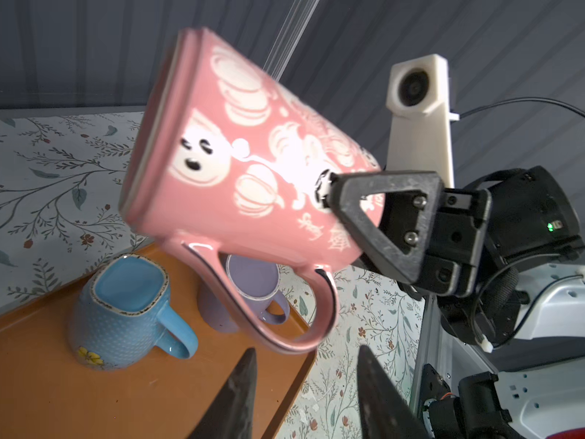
Query: how far forward along the gripper's pointing direction is the blue mug relative to the finger tips
a: 13 centimeters b: 8 centimeters
Result: b: 8 centimeters
Query: how far forward along the gripper's pointing direction is the handle near 168,317 relative to the finger tips
a: 17 centimeters b: 10 centimeters c: 29 centimeters
Result: b: 10 centimeters
Query: how far forward along the gripper's pointing direction is the orange tray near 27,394 relative to the finger tips
a: 7 centimeters b: 15 centimeters
Result: a: 7 centimeters
Query: What translation, sideways and vertical only, points the jaws at the orange tray?
a: right 24 centimeters / down 13 centimeters b: left 24 centimeters / up 13 centimeters c: left 24 centimeters / down 13 centimeters d: right 24 centimeters / up 13 centimeters
Result: c: left 24 centimeters / down 13 centimeters
Query: How far must the arm move sideways so the gripper is aligned with the handle near 168,317?
a: left 12 centimeters b: right 12 centimeters
Result: a: left 12 centimeters
Query: Does the blue mug lie left or right of the jaws?
a: right b: left
Result: b: left
